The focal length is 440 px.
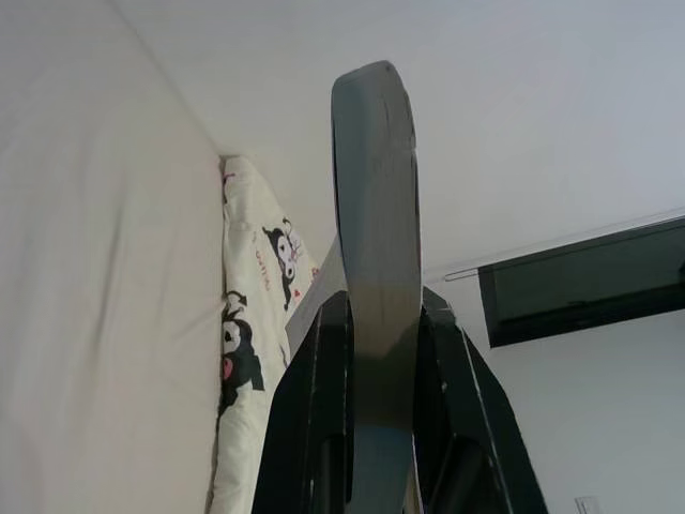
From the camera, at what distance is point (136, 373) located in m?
0.530

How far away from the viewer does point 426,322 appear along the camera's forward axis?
0.274 ft

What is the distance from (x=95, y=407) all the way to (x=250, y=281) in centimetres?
44.6

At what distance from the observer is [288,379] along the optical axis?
7.4 centimetres

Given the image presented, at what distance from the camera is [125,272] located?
0.563 meters

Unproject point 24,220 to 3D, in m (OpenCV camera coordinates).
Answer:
(-0.328, -0.039, 0.440)

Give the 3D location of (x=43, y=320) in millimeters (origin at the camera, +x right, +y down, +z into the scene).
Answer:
(-300, 61, 429)

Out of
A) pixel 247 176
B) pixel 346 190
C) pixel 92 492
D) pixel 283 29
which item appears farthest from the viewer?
pixel 247 176

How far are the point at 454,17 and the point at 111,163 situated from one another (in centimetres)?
65.2

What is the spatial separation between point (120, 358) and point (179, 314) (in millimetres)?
153

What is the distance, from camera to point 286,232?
1.161m

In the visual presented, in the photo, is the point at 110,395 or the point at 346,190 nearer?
the point at 346,190

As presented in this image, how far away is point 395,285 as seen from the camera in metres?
0.085

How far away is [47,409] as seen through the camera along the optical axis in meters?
0.407

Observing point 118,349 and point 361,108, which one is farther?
point 118,349

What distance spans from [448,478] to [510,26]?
948 millimetres

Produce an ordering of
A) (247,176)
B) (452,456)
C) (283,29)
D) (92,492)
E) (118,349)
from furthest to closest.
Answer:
(247,176), (283,29), (118,349), (92,492), (452,456)

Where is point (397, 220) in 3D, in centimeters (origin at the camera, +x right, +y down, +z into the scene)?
(0.9, -0.7, 8.6)

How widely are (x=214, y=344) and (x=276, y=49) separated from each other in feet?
1.833

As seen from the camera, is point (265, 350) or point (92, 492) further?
point (265, 350)

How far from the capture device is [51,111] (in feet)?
1.688

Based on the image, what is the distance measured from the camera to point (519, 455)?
63mm

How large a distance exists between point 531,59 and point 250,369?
0.813m
